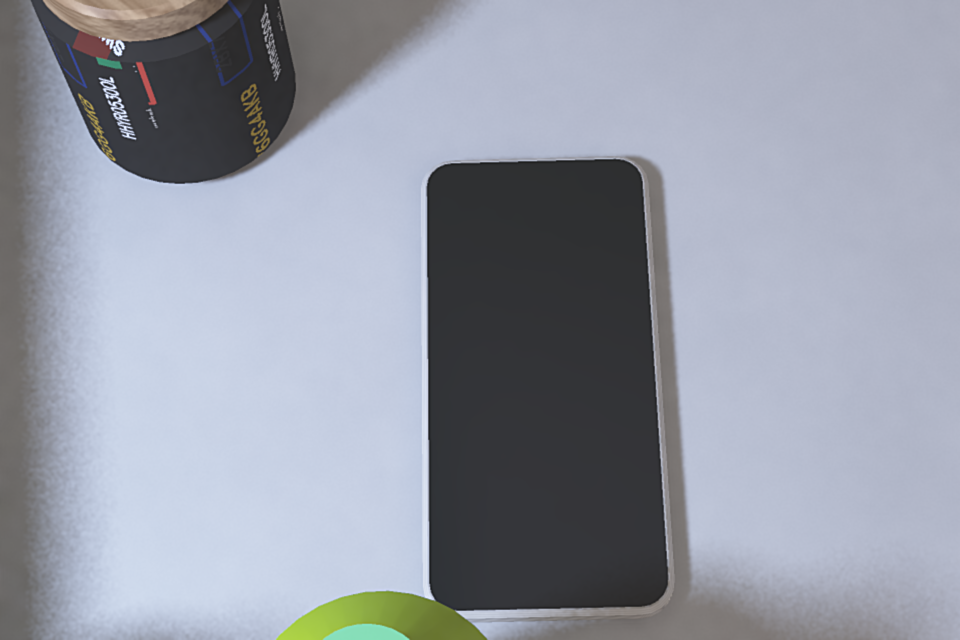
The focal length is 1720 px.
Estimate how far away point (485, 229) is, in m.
0.574
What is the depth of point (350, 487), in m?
0.547
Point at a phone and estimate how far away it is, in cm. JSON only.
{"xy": [542, 392], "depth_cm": 55.0}
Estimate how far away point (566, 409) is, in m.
0.547
